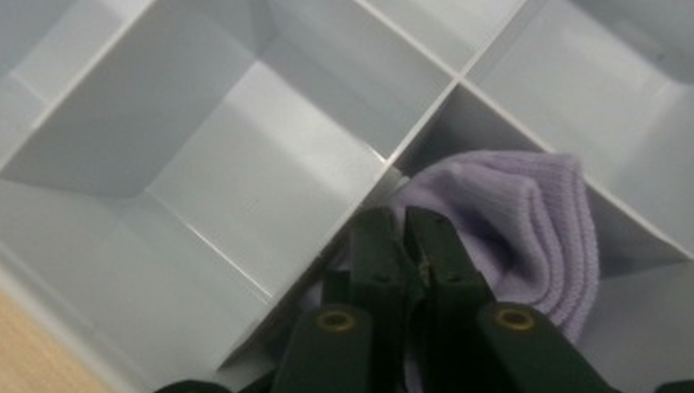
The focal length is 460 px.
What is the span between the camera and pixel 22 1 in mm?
150

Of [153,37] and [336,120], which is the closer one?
[153,37]

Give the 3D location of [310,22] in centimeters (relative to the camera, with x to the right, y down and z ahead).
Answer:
(-1.0, -4.8, 12.9)

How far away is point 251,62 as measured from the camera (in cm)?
15.6

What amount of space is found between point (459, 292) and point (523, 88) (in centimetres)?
10.6

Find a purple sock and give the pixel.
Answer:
[529, 224]

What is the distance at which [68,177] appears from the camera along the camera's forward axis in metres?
0.121

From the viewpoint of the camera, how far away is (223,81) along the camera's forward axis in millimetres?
150

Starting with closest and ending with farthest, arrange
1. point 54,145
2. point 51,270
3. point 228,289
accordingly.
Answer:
1. point 51,270
2. point 54,145
3. point 228,289

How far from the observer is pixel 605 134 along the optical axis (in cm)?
15.2

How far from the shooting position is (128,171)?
140mm

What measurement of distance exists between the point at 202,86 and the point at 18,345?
10.4 centimetres

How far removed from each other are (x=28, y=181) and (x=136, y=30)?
0.044m

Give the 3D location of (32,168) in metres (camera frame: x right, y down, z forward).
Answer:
(-0.073, -0.006, 0.108)

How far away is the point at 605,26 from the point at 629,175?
50mm

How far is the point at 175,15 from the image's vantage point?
4.52 inches

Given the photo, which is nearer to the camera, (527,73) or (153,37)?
(153,37)

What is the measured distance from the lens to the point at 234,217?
151 millimetres
